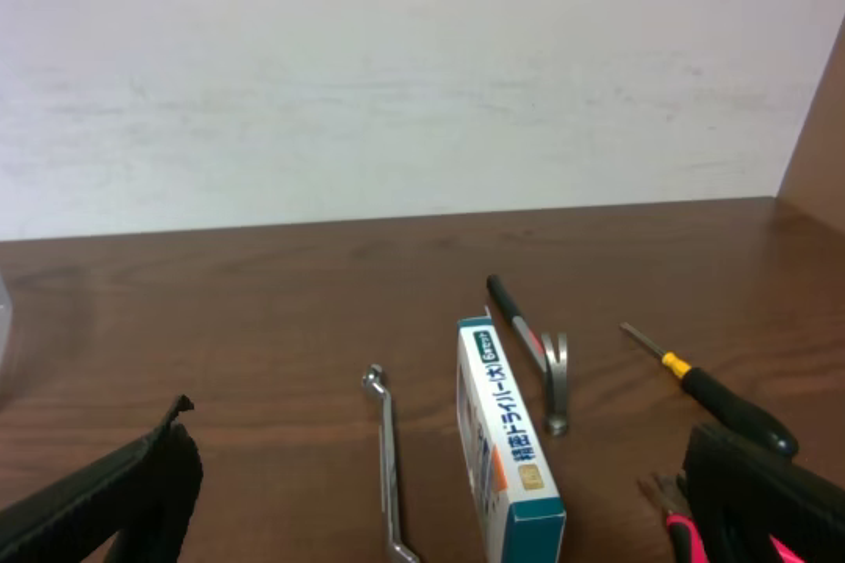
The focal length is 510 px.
Query: The distance from the gripper fingertips to the silver wrench located at x=390, y=460 is what? Roughly is fine.
Result: Roughly 223 mm.
Query: need to line the fingers up with the blue-and-white box located at x=504, y=446, which way, left or right?
Result: Right.
Query: How far forward of the tool tip is the black-handled screwdriver located at x=715, y=398, along the tool axis? Roughly is fine.
Result: Roughly 198 mm.
